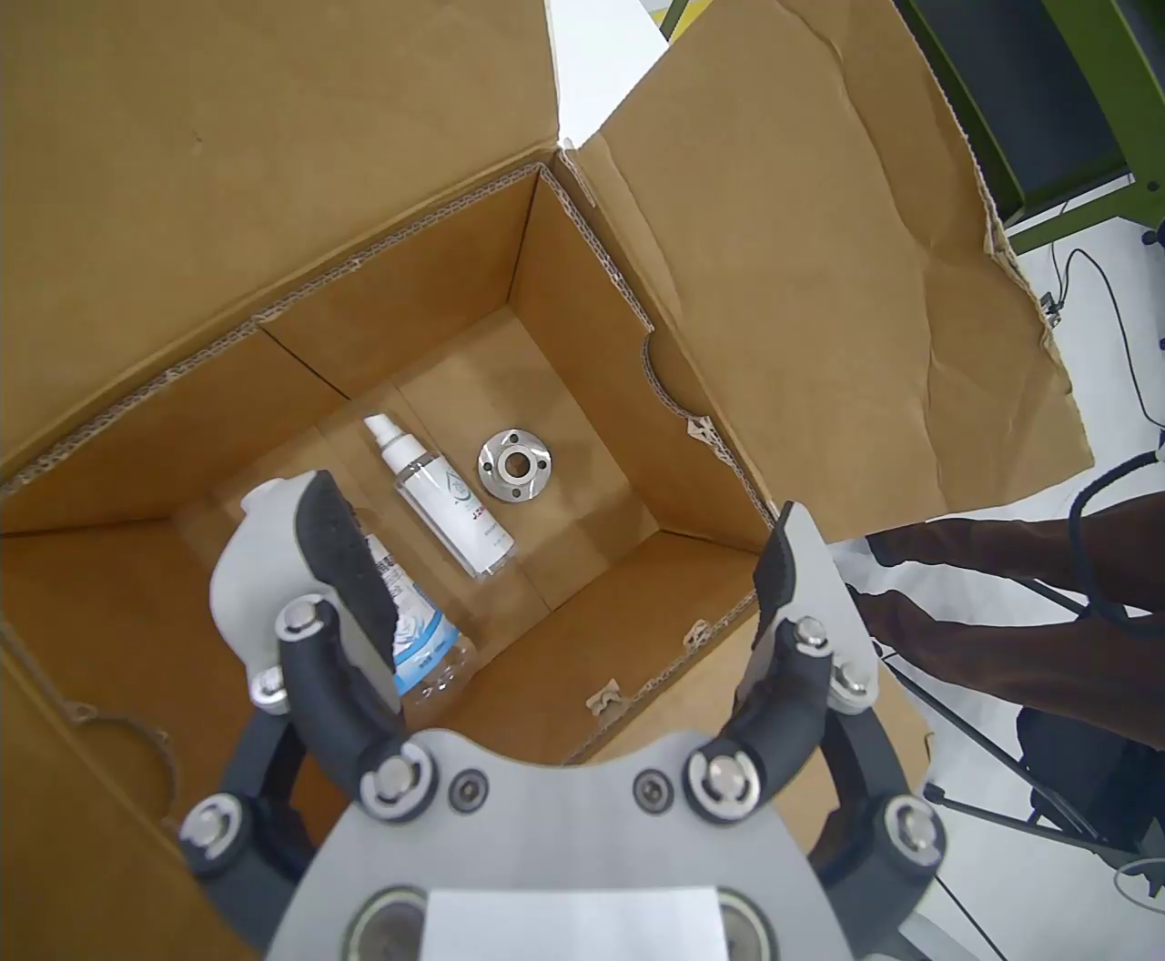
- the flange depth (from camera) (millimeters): 335
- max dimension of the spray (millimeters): 136
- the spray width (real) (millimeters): 38
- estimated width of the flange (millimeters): 56
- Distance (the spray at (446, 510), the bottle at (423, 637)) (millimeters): 83
